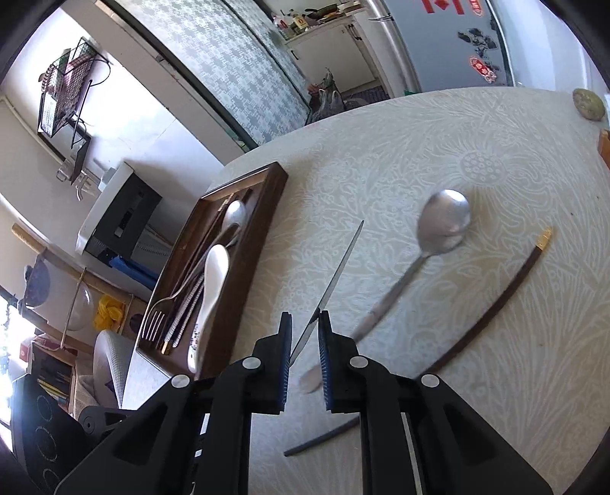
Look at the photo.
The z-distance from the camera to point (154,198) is 0.854 metres.
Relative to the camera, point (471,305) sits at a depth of 0.115 metres.
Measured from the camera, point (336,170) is 0.253 metres away.
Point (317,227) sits 0.221 metres from the camera.
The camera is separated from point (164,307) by 0.258 metres.
